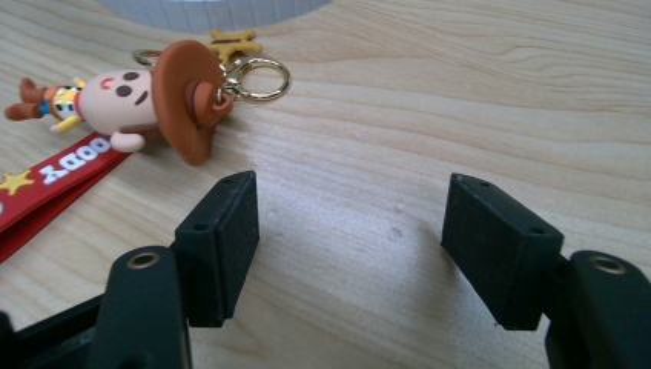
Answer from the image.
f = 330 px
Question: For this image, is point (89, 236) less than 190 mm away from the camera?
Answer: Yes.

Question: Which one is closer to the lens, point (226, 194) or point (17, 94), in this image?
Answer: Point (226, 194) is nearer the lens.

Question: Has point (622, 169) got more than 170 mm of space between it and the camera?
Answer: No.

